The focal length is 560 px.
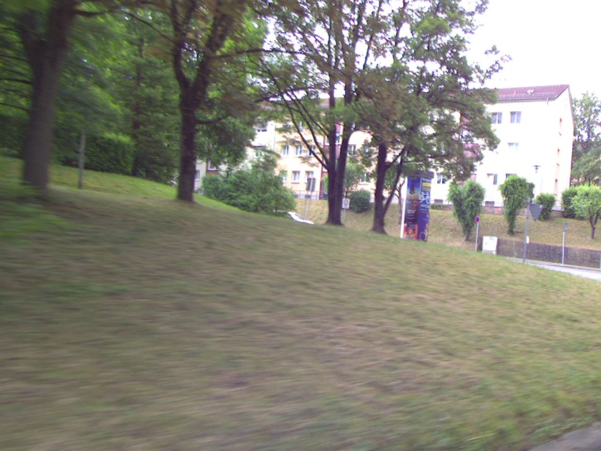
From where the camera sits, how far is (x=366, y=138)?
914 inches

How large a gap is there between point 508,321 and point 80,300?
4391 millimetres

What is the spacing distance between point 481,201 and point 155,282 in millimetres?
39648

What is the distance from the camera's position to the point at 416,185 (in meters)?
27.6

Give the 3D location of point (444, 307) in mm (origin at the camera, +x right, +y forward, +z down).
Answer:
(1696, 6485, 933)

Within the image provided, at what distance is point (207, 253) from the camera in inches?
319

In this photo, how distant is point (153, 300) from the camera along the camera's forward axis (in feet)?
17.9

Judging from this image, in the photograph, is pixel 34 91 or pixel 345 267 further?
pixel 34 91

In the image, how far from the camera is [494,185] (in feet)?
163

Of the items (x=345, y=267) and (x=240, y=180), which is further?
(x=240, y=180)

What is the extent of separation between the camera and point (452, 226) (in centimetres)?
4571

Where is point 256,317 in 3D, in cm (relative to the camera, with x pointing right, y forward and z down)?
(-38, 526, 81)

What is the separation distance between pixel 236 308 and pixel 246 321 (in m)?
0.42

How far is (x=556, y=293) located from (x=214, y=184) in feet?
107

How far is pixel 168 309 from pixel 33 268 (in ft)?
5.44

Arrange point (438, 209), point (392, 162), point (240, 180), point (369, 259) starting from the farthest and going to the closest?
1. point (438, 209)
2. point (240, 180)
3. point (392, 162)
4. point (369, 259)

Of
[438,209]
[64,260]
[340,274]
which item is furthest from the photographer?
[438,209]

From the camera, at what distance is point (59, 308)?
195 inches

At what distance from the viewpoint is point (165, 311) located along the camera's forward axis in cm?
517

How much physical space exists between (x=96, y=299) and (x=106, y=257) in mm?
1671

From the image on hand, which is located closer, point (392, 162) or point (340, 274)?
point (340, 274)

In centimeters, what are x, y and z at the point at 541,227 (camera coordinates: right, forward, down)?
(1907, 4256, 9)

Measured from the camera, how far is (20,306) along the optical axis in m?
4.87
